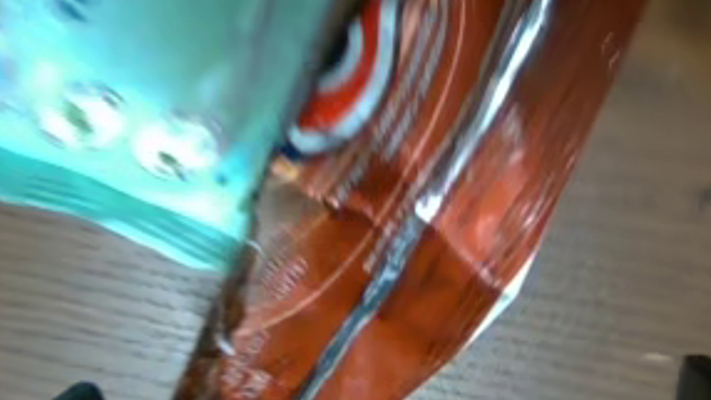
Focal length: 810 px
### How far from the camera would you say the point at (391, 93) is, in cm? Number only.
12

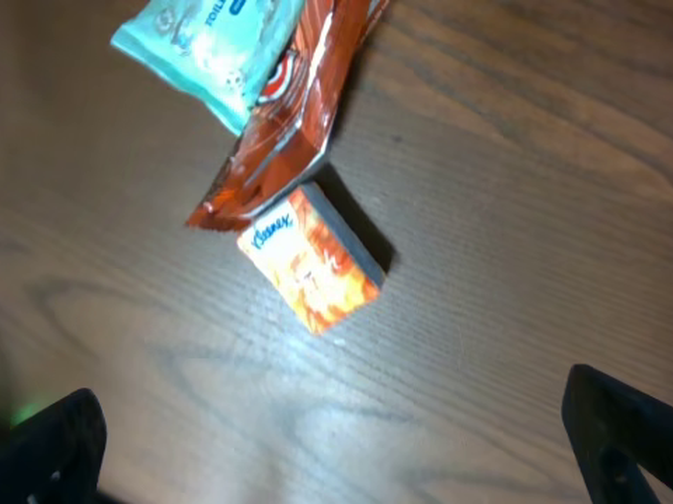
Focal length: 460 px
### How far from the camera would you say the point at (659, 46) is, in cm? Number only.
21

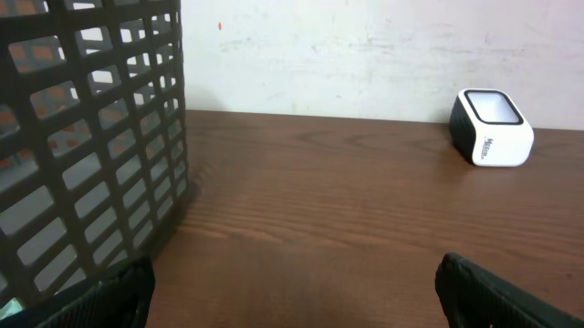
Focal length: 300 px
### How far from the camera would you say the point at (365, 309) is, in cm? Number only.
26

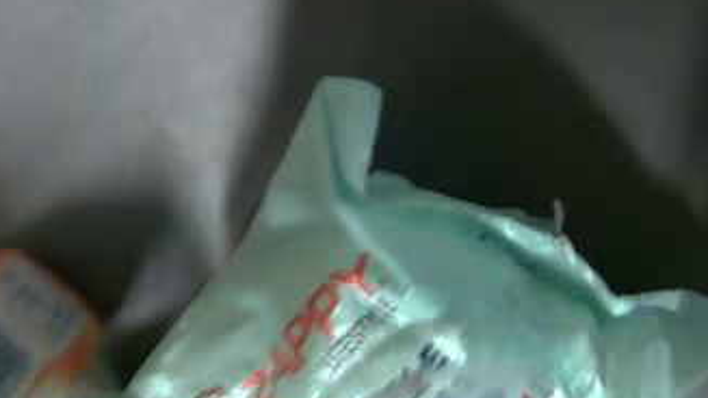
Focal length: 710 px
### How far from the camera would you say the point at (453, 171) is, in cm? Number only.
12

